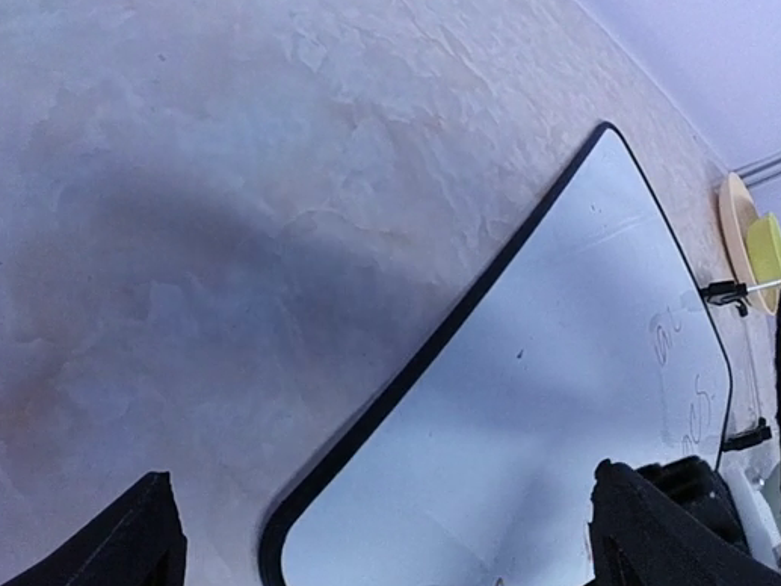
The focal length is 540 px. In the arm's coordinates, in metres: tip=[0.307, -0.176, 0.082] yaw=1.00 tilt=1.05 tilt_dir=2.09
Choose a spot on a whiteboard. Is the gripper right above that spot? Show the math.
Whiteboard: pixel (577, 358)
Spot straight below the gripper: (233, 484)
Gap right in the image ~ 0.194 m
Gap up in the image ~ 0.058 m
Image right, in the arm's axes = (cos(yaw), sin(yaw)) = (cos(1.00), sin(1.00)) = (0.540, 0.841)
Image up, in the arm's axes = (-sin(yaw), cos(yaw)) = (-0.841, 0.540)
Move = gap right * image right + gap up * image up = 0.194 * (0.540, 0.841) + 0.058 * (-0.841, 0.540) = (0.056, 0.194) m
Target = tip + move = (0.307, -0.176) + (0.056, 0.194) = (0.363, 0.018) m
Distance to move = sqrt(0.056**2 + 0.194**2) = 0.202 m
Lined up (within 0.02 m)? 0.202 >= 0.02, so no
